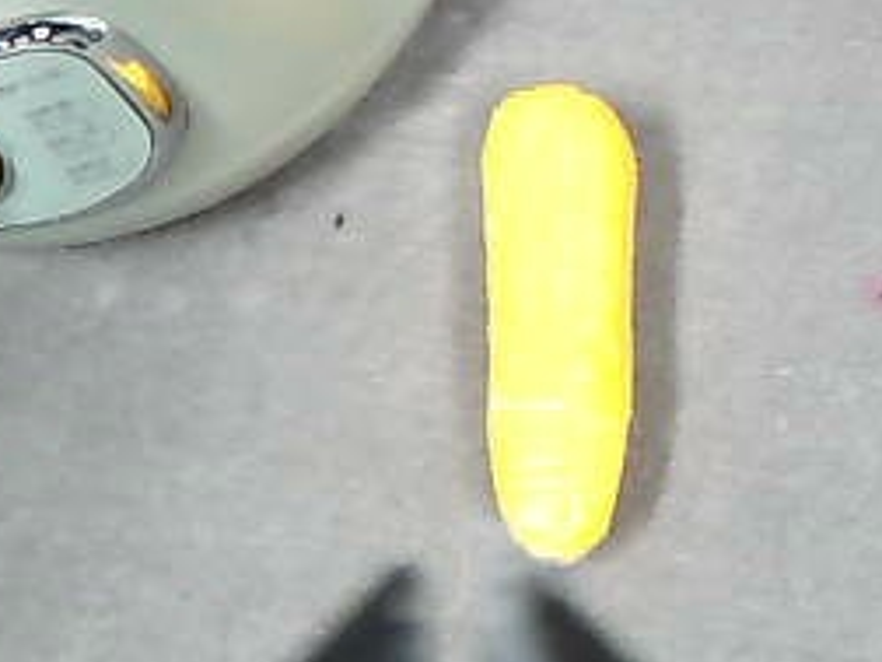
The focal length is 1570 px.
how long is the yellow ribbed corn cob actually, not in the image
Reply in plain English. Answer: Approximately 0.130 m.
Does the yellow ribbed corn cob surpass 0.07 m in width? Return a boolean. Answer: False
For this image, determine the depth of the yellow ribbed corn cob. Reply in plain English. Answer: Close to 0.421 m.
